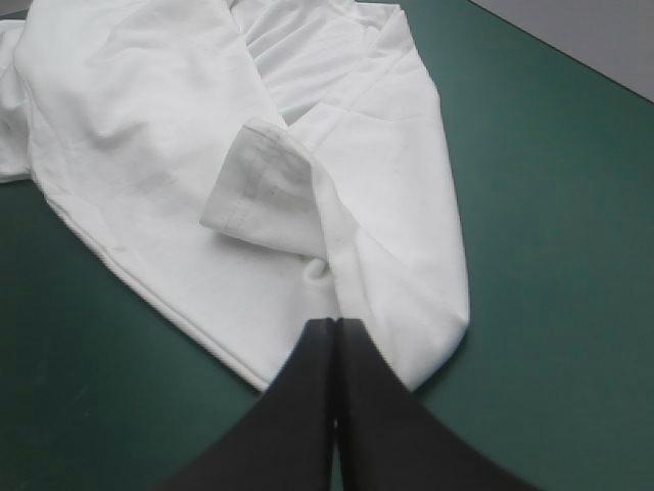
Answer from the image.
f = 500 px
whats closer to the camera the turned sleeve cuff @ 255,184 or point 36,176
turned sleeve cuff @ 255,184

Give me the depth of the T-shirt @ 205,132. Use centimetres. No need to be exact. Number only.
30

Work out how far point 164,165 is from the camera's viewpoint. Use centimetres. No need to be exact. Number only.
29

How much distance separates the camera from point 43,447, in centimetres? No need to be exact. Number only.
18

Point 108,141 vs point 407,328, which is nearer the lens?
point 407,328

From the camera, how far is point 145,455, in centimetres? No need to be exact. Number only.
17

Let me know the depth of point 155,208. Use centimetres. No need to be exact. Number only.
27

